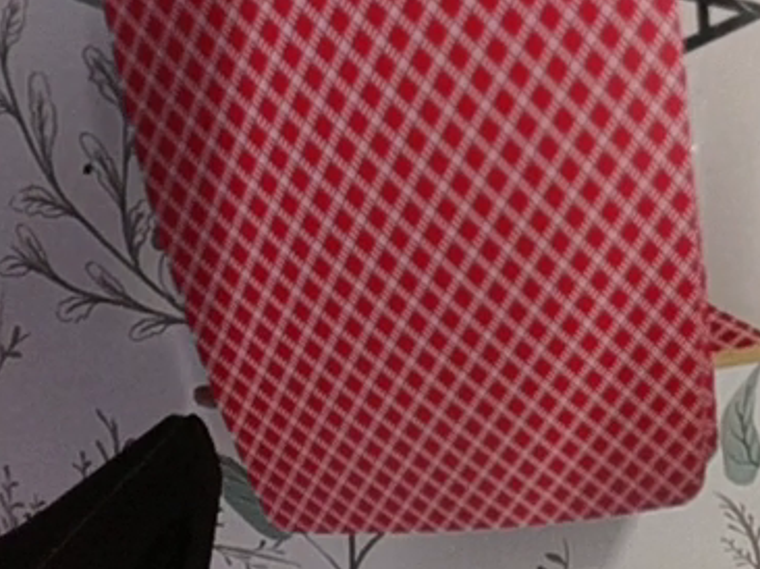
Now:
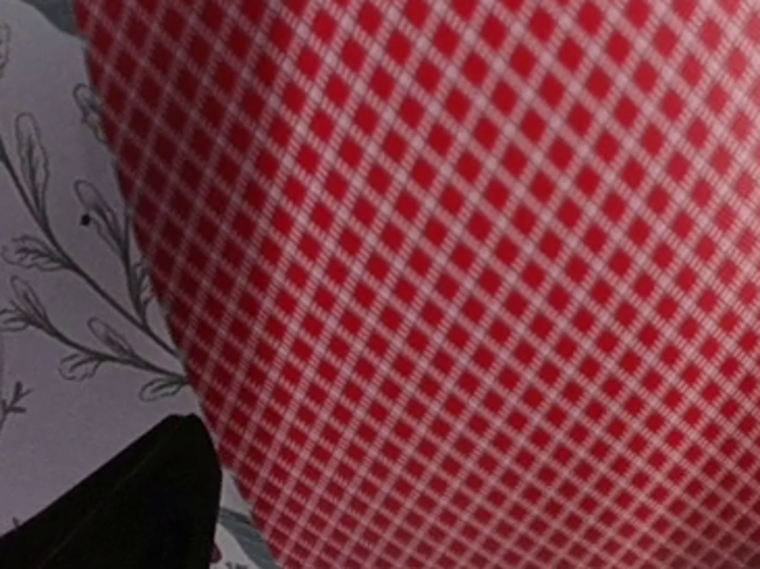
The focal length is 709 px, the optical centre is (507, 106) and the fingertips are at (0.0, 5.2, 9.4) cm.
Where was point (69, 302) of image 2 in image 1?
[69, 246]
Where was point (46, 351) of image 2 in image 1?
[45, 295]
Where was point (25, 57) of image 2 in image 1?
[40, 22]
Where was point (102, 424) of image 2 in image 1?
[94, 366]
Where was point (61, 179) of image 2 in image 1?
[67, 132]
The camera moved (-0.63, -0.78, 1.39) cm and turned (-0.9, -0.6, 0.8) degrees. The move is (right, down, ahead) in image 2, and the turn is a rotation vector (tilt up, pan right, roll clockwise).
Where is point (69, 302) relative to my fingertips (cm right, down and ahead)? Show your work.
In image 1: (69, 246)
Lens distortion: too large to triangulate
Depth: about 10.5 cm
Right of the camera: about -7.7 cm
Down from the camera: about 3.4 cm
From the fingertips = (right, down, depth) - fingertips = (-7.7, 3.4, 10.5) - (0.0, 5.2, 9.4) = (-7.7, -1.8, 1.1) cm
If I closed now, would that point be between the fingertips? no
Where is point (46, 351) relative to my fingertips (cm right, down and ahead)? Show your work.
In image 1: (45, 295)
Lens distortion: too large to triangulate
Depth: about 10.8 cm
Right of the camera: about -8.6 cm
Down from the camera: about 4.6 cm
From the fingertips = (right, down, depth) - fingertips = (-8.6, 4.6, 10.8) - (0.0, 5.2, 9.4) = (-8.6, -0.6, 1.4) cm
If I closed now, would that point be between the fingertips? no
